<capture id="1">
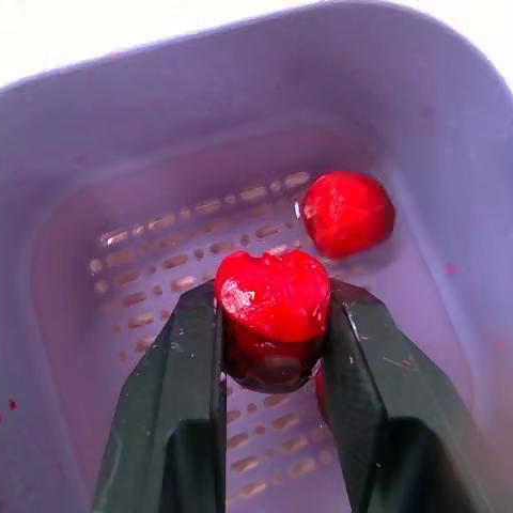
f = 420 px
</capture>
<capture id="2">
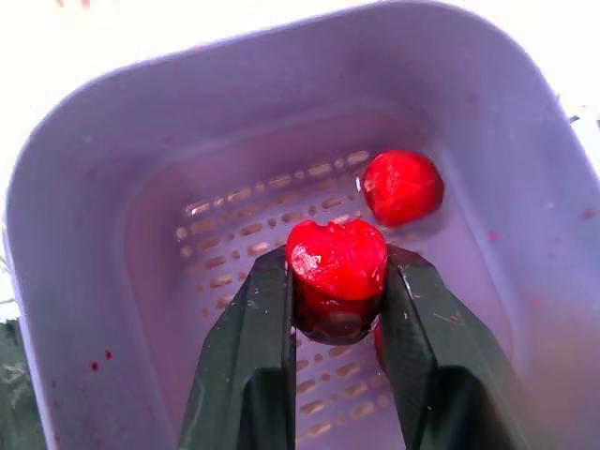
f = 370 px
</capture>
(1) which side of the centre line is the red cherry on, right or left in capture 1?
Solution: right
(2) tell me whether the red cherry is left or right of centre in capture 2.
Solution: right
